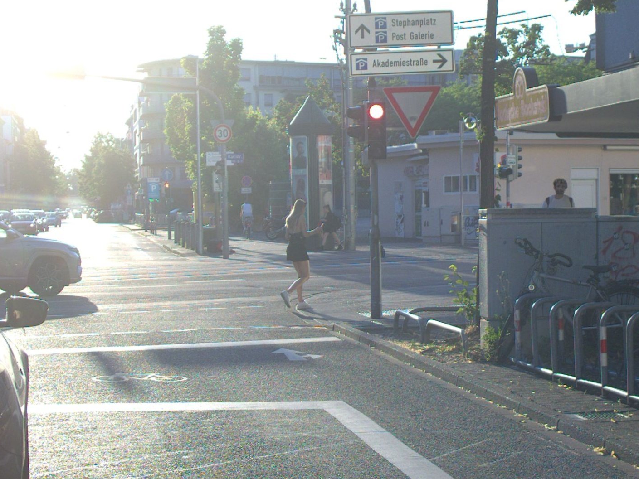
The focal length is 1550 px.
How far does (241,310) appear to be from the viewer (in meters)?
24.7

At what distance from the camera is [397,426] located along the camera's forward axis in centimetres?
1137

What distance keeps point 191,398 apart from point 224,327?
7.73m

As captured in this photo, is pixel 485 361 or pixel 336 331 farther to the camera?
pixel 336 331

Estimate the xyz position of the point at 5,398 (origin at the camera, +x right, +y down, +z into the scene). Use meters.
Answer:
(-1.09, 0.55, 5.42)

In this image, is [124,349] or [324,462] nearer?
[324,462]

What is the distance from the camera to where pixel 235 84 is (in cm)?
5777

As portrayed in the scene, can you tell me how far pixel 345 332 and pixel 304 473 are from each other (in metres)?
10.9

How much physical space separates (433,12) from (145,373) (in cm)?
887

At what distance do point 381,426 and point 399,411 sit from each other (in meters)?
0.95

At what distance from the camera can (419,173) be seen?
6733cm

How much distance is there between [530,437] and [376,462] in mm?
1554

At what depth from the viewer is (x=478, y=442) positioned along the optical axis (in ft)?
34.8

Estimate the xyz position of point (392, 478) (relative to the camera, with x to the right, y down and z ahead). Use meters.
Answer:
(0.44, 1.42, 9.26)

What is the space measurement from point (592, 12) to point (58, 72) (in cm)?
3156

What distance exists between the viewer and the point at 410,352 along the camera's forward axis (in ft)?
55.2

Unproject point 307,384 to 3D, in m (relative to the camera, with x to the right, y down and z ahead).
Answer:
(-0.11, 1.33, 14.27)

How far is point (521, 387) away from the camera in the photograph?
13.2 metres

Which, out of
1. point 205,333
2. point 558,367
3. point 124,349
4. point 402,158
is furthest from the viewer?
point 402,158

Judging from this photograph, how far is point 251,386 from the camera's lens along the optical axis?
1396 cm

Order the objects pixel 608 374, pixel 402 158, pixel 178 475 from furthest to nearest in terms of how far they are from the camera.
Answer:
pixel 402 158 → pixel 608 374 → pixel 178 475

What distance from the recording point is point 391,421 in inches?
460

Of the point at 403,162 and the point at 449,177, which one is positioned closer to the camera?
the point at 449,177
